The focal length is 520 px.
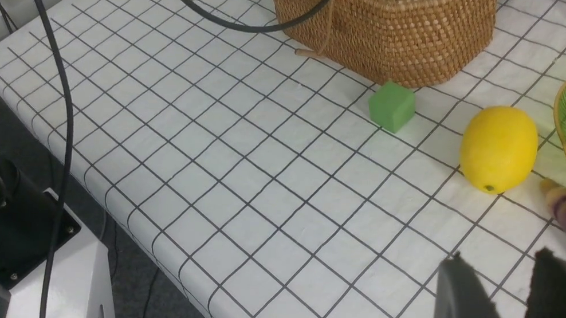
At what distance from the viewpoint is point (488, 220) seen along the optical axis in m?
0.476

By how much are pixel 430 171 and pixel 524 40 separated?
0.221 meters

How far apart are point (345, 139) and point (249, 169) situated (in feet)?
0.363

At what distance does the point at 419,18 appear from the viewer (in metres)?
0.509

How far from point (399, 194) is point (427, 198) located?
2.7 cm

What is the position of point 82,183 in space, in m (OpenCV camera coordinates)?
(-0.243, 0.029, 0.640)

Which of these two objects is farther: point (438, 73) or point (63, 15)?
point (63, 15)

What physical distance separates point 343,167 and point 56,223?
1.012ft

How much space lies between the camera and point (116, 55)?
75.0cm

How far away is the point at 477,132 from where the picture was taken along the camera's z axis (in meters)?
0.472

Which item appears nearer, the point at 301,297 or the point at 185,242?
the point at 301,297

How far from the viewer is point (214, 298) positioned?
0.490m

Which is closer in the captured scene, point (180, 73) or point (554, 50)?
point (554, 50)

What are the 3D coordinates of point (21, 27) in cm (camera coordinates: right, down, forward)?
(-41.4, -20.8, 84.6)

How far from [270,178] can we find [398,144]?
0.142 meters

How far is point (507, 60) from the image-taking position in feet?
1.952

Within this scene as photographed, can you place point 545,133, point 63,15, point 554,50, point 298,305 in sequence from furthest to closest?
point 63,15, point 554,50, point 545,133, point 298,305

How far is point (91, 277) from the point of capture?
558 millimetres

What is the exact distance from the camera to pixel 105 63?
744mm

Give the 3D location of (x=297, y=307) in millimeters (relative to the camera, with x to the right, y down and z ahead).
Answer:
(13, 134, 465)

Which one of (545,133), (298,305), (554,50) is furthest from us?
(554,50)

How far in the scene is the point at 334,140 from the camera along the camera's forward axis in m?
0.573

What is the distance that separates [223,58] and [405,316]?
1.363 feet
